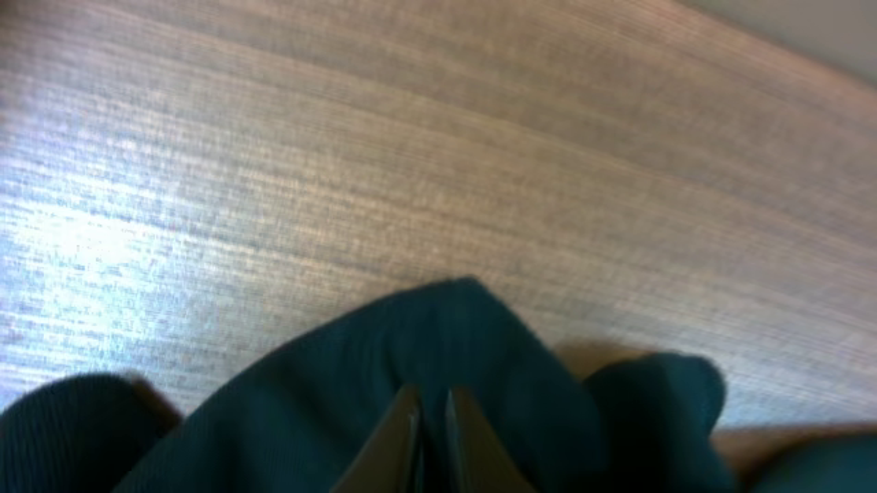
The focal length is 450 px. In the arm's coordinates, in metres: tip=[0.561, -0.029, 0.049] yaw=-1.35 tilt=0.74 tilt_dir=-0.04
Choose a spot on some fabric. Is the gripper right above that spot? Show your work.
Fabric: pixel (604, 433)
Spot straight below the gripper: (395, 389)
Error right in the image ~ 0.071 m
Error up in the image ~ -0.014 m
Image right, in the arm's axes = (cos(yaw), sin(yaw)) = (cos(-1.35), sin(-1.35)) = (0.219, -0.976)
Image up, in the arm's axes = (-sin(yaw), cos(yaw)) = (0.976, 0.219)
Move = error right * image right + error up * image up = 0.071 * (0.219, -0.976) + (-0.014) * (0.976, 0.219) = (0.002, -0.072) m
Goal = tip + move = (0.561, -0.029) + (0.002, -0.072) = (0.563, -0.101) m
Length of the move = sqrt(0.002**2 + (-0.072)**2) = 0.072 m
Lined up (within 0.02 m)? 0.072 >= 0.02, so no
